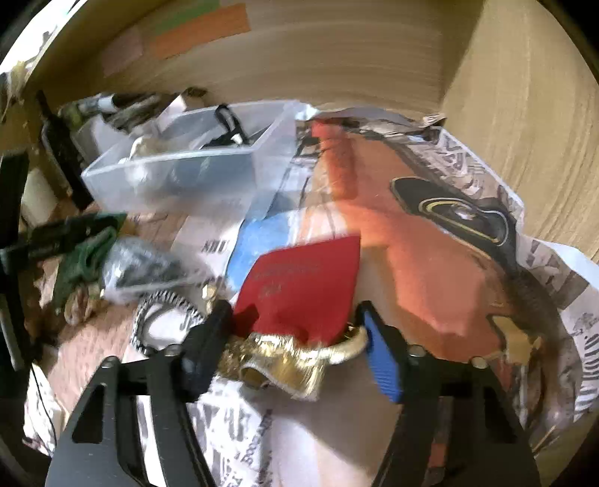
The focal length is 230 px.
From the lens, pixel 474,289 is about 12 cm away.
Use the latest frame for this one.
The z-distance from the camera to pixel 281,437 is 9 cm.
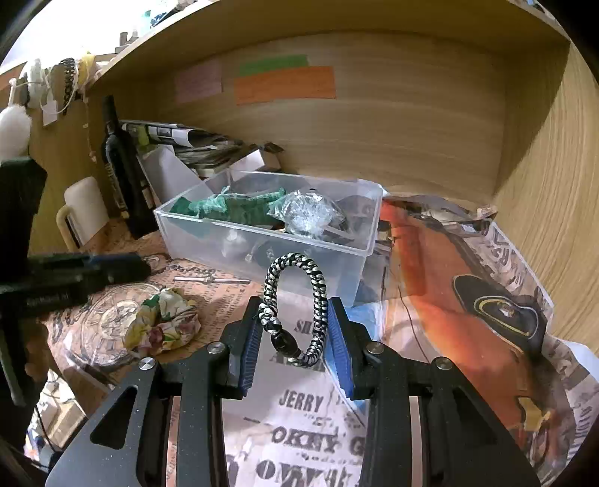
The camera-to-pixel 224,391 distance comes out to 6 cm.
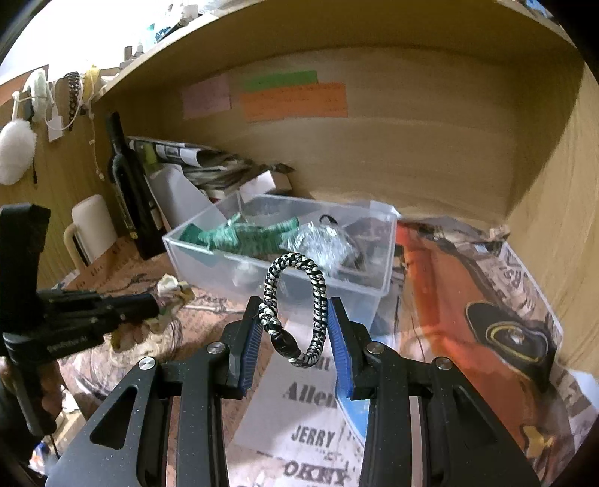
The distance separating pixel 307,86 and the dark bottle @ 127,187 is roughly 36 cm.
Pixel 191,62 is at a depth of 26 cm.
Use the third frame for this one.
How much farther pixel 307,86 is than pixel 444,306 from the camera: 10 cm.
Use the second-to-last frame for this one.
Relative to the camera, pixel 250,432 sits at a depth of 12 cm.
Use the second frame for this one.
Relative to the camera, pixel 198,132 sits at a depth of 37 cm.
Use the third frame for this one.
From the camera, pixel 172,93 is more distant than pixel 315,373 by 24 cm.
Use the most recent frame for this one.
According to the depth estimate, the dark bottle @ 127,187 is 32 cm from the camera.
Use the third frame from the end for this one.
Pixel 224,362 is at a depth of 10 cm.
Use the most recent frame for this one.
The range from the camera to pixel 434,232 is 38 cm.
